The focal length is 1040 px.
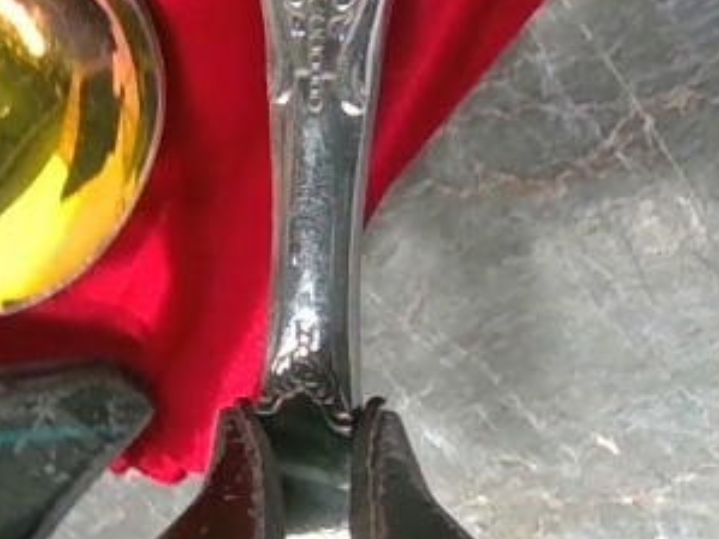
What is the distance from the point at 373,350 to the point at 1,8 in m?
0.09

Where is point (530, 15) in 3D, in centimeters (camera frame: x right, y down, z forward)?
(2.3, -3.4, 14.3)

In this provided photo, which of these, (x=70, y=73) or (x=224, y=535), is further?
(x=70, y=73)

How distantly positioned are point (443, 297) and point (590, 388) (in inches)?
1.14

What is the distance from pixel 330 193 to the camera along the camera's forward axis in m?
0.12

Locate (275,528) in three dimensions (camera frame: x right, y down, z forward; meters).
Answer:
(-0.008, 0.025, 0.098)

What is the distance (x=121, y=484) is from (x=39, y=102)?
0.414ft

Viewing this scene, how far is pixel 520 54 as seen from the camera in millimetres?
146

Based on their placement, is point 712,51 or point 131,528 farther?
point 131,528

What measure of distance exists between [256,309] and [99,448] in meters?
0.04

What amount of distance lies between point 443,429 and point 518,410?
0.056ft

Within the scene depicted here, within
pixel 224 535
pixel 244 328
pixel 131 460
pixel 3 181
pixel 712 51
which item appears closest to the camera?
pixel 224 535

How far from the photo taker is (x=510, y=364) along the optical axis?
180 mm

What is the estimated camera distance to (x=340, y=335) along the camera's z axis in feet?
0.44

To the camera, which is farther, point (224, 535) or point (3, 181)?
point (3, 181)

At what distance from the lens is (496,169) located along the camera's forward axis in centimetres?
15.9

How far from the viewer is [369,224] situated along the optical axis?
17.5 centimetres

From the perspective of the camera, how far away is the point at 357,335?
136 millimetres

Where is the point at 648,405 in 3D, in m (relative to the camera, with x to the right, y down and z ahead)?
(0.048, 0.023, 0.172)

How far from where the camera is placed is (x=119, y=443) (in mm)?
197

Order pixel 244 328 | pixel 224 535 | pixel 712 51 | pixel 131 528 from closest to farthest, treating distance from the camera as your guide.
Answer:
pixel 224 535
pixel 712 51
pixel 244 328
pixel 131 528

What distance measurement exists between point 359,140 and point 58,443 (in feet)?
0.33

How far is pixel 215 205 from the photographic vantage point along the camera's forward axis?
0.17 meters
